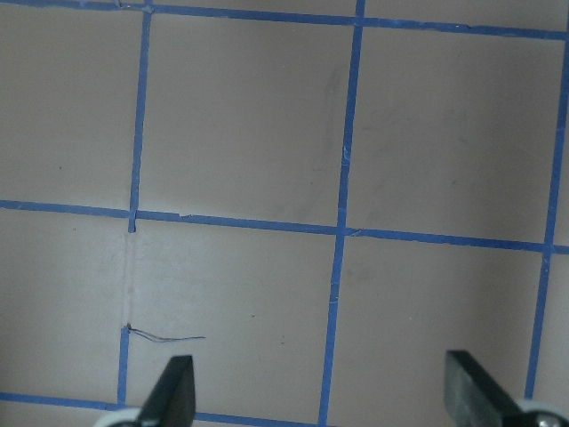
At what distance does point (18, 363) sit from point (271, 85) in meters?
0.461

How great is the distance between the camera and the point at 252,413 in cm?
49.9

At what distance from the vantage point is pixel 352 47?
470 mm

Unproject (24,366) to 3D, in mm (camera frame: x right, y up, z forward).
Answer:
(-330, -194, 507)

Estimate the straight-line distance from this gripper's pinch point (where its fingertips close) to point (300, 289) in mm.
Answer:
331

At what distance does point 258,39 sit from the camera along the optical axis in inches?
18.64

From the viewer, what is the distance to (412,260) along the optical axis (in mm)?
482

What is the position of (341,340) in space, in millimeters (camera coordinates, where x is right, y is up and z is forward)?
(62, -154, 490)

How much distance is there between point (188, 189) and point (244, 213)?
0.237 feet

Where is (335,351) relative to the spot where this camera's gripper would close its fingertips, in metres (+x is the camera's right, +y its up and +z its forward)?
(0.044, -0.109, 0.332)

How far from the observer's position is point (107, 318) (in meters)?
0.500

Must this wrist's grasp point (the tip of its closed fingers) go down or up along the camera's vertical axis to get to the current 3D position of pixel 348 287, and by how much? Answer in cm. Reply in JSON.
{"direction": "down", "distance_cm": 3.1}

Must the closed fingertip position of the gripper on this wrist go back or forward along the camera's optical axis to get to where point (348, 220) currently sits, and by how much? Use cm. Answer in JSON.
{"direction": "forward", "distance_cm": 32.2}

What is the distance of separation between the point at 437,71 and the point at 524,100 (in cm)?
10.5

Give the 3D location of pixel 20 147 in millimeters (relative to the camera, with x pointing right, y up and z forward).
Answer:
(-324, 76, 491)

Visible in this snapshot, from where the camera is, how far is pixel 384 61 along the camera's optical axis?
18.49 inches

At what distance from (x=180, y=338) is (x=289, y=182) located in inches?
9.03

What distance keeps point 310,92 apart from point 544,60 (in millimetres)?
267

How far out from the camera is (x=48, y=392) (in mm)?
508

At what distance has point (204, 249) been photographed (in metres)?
0.490

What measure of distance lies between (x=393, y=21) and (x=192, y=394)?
454 millimetres

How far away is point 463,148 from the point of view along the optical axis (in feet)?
1.548
